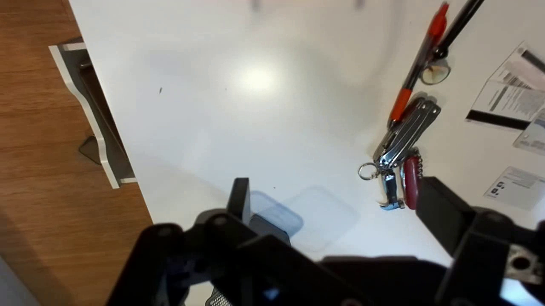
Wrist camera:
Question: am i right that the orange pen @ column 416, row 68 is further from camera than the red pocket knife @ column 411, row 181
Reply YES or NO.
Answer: NO.

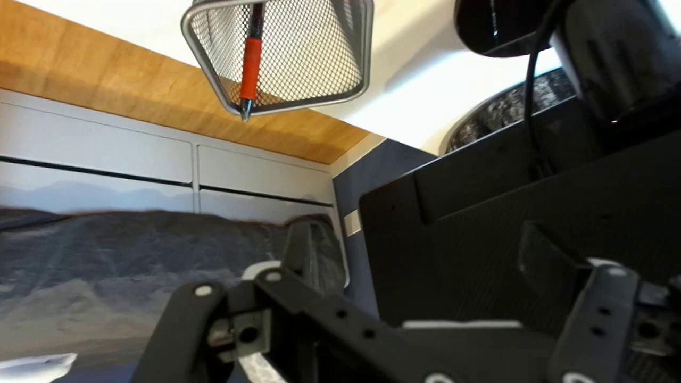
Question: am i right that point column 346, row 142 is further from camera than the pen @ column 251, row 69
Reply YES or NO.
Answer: YES.

